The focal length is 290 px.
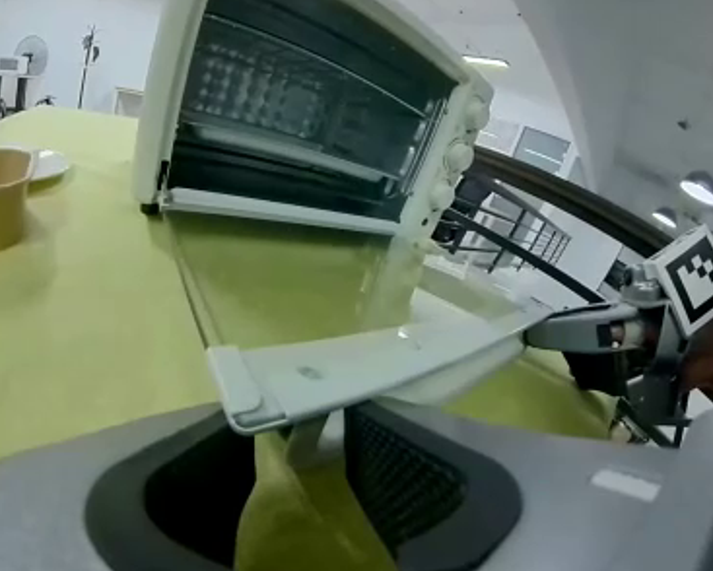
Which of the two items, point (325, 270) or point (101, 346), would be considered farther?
point (325, 270)

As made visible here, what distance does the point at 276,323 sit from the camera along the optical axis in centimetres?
18.4

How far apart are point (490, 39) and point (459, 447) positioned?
18.054 ft

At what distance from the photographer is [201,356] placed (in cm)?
13.6

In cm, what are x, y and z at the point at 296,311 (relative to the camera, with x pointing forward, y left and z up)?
(20.3, 4.2, -1.9)

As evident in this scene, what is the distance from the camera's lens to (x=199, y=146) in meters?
0.24

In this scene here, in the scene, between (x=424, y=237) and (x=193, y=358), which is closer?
(x=193, y=358)

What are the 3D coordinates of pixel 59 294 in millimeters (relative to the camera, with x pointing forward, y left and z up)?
(112, 161, -9)

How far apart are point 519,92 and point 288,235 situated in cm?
587.8

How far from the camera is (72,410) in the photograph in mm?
78

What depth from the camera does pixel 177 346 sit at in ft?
0.43

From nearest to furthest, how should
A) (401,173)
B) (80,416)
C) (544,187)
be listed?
(80,416), (401,173), (544,187)

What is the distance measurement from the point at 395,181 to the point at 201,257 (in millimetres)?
305

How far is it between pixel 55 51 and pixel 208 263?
617.2cm

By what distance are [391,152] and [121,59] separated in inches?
235.19

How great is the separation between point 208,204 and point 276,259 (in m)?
0.08

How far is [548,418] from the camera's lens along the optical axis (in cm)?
22.4

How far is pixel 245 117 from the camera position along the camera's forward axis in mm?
249

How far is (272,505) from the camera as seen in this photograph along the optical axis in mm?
97

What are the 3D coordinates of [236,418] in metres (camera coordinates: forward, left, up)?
(0.087, 0.038, -0.045)

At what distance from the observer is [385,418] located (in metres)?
0.10

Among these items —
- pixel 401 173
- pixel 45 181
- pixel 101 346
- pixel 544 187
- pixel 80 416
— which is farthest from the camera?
pixel 544 187

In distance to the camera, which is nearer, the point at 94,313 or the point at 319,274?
the point at 94,313
